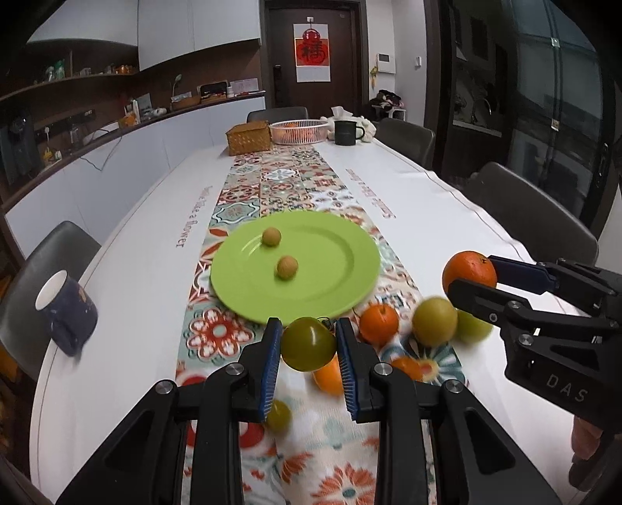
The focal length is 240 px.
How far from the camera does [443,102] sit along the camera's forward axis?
136.0 centimetres

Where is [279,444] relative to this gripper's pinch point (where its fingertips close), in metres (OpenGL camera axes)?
(-0.024, -0.114, -0.026)

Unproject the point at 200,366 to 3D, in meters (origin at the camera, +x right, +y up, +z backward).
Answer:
(-0.111, -0.105, -0.212)

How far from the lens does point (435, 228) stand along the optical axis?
384 millimetres

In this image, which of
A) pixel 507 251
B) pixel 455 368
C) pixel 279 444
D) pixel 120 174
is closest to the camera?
pixel 279 444

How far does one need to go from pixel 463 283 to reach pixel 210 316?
0.257 m

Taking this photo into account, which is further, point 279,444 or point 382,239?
point 382,239

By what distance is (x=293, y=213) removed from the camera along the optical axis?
1.275ft

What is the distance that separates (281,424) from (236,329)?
0.397 ft

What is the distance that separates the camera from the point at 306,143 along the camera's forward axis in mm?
864

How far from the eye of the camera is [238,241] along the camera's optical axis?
342 millimetres

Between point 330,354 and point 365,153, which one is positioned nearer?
point 330,354

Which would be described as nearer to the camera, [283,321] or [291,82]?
[283,321]

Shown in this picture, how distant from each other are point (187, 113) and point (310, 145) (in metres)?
1.376

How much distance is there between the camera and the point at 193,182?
0.627 m

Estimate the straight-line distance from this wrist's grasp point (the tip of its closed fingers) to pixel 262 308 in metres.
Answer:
0.130

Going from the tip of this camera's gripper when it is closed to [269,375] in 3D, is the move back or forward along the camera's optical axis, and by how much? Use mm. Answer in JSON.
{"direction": "back", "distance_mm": 49}

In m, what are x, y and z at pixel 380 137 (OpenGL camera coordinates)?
(0.314, 0.551, -0.905)

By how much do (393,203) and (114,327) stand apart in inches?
21.04

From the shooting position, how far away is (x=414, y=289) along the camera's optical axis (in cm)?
27.8

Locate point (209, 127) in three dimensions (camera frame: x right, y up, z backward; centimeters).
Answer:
(-80.1, 110.2, -158.8)

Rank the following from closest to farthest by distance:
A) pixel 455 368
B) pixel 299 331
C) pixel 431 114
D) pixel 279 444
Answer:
pixel 299 331, pixel 279 444, pixel 455 368, pixel 431 114

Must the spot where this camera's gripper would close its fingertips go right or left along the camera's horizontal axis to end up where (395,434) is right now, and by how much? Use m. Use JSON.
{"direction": "right", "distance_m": 0.023}

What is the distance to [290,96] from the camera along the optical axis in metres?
1.909

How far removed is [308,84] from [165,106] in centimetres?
139.0

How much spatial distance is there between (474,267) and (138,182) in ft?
5.568

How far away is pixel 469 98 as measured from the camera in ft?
5.780
